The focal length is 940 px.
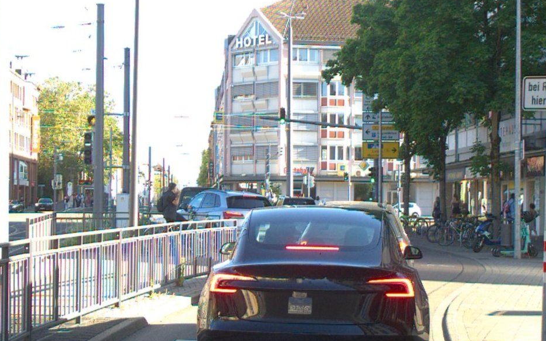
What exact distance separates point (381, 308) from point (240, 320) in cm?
103

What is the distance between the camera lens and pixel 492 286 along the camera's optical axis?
54.0 feet

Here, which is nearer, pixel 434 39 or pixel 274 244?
pixel 274 244

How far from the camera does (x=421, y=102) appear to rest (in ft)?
95.4

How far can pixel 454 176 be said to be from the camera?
45852mm

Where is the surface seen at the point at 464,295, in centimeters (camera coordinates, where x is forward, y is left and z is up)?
(1505, -305, -190)

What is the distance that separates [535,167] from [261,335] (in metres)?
29.7

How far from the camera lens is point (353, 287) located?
6785mm

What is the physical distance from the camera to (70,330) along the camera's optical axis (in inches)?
382

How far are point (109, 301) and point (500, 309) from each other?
5.48 meters

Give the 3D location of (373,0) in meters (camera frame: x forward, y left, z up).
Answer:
(38.67, -4.07, 6.62)

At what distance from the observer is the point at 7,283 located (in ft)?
26.4

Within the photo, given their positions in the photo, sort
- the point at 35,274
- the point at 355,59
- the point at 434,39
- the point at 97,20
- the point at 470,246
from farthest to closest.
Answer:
the point at 355,59
the point at 470,246
the point at 434,39
the point at 97,20
the point at 35,274

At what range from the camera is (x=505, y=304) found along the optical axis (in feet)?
45.8

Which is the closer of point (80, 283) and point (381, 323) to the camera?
point (381, 323)

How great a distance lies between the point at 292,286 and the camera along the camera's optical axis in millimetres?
6901

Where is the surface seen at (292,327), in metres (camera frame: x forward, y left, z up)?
(6.83, -0.14, -1.09)

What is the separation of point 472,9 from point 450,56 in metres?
3.62

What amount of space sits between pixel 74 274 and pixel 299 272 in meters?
3.90

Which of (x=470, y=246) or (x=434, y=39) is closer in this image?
(x=434, y=39)

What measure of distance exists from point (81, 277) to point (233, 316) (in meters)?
3.67

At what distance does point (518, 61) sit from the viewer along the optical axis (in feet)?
86.6

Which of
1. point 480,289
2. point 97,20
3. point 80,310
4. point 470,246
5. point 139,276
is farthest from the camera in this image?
point 470,246
